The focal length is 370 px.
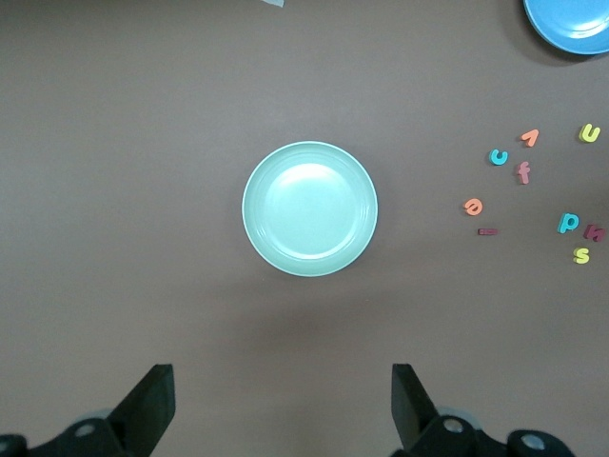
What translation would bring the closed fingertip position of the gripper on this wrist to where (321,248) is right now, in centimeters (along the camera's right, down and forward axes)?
(3.1, -3.7, 40.1)

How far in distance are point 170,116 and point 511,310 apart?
2.000 feet

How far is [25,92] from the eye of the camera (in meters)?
0.539

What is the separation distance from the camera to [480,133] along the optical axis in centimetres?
55.3

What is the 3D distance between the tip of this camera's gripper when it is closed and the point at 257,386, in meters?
0.478

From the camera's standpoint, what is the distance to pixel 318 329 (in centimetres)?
58.8

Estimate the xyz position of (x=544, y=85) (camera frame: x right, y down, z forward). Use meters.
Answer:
(0.354, -0.220, 0.545)

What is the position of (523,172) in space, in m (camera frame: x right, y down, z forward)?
(0.327, -0.091, 0.554)

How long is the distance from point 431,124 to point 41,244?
62.5cm

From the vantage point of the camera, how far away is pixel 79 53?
533 millimetres

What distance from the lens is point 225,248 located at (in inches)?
22.44

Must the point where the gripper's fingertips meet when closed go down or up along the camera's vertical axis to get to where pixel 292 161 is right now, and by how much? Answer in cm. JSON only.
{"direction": "up", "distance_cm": 16.7}

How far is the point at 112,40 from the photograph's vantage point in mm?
531

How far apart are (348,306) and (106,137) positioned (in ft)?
1.476

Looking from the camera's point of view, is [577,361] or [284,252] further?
[577,361]

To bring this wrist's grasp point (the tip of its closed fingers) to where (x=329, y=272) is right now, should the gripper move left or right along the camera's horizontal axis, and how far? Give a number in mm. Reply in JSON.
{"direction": "right", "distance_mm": 43}

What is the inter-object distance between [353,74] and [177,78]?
259 millimetres

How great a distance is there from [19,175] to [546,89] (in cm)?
80.3

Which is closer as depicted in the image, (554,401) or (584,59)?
(584,59)

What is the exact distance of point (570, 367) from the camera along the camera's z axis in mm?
600

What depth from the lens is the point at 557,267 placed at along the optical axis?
0.579 m

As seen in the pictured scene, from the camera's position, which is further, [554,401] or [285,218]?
[554,401]

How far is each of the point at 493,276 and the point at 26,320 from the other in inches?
29.33

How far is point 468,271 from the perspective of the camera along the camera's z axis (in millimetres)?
579

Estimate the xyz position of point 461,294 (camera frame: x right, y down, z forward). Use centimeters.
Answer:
(24.4, 9.8, 58.3)
